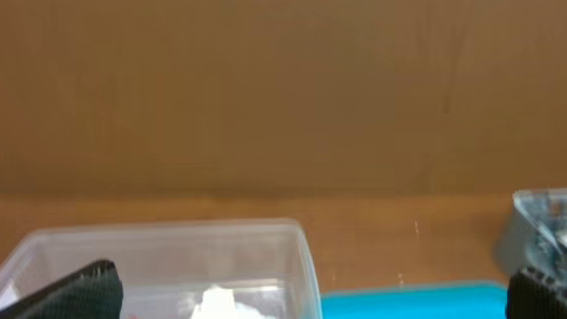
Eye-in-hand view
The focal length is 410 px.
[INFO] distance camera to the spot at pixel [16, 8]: 0.577 m
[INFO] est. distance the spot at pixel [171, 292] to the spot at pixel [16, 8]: 0.443 m
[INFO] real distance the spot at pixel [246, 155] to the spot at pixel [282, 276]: 0.232 m
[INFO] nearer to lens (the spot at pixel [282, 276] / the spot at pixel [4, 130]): The spot at pixel [282, 276]
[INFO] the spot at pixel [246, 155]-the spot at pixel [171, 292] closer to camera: The spot at pixel [171, 292]
